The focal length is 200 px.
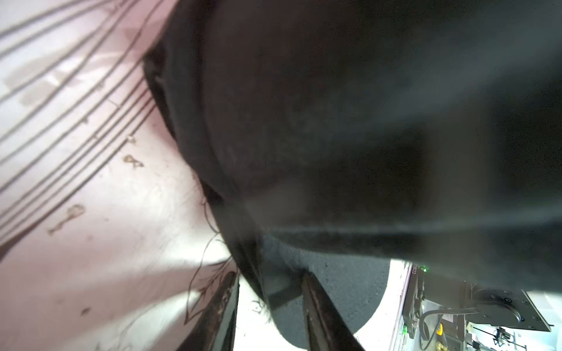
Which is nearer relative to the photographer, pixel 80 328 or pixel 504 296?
pixel 80 328

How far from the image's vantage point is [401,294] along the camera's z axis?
0.336 metres

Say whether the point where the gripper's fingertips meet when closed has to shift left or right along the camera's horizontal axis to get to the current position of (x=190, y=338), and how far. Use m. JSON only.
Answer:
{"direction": "left", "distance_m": 0.024}

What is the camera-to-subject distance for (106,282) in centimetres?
6.3

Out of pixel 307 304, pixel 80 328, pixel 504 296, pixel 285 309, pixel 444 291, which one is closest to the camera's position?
pixel 80 328

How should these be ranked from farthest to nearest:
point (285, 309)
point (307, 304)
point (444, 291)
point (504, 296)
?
point (444, 291) → point (504, 296) → point (285, 309) → point (307, 304)

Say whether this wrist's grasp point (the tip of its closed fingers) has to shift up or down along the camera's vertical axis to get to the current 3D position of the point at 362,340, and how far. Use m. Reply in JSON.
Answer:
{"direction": "down", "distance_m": 0.123}

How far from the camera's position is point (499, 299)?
301 mm

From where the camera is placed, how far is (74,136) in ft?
0.188

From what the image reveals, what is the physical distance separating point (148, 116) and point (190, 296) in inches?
2.70

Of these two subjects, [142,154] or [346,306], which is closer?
[142,154]

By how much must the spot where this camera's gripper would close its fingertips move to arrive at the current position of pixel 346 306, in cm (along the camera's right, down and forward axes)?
(4.6, 2.7, 2.6)

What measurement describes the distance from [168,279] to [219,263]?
2.2 cm

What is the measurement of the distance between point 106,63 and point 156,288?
74 mm

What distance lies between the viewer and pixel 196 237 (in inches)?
3.27

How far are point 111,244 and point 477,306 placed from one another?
49.4 cm

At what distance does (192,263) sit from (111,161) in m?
0.047

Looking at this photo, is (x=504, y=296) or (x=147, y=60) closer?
(x=147, y=60)

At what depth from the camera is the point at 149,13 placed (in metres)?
0.070

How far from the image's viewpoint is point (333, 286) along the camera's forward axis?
11.5 centimetres

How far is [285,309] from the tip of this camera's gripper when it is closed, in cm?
2.7

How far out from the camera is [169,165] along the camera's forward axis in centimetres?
7.6

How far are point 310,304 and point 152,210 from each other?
2.83 inches

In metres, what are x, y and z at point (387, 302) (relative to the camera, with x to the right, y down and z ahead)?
(0.168, 0.177, 0.284)

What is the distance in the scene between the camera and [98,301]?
61mm

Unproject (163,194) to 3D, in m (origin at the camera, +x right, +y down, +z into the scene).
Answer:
(-0.041, 0.008, 0.074)

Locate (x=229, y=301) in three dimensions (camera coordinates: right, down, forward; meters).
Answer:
(-0.016, 0.046, 0.074)
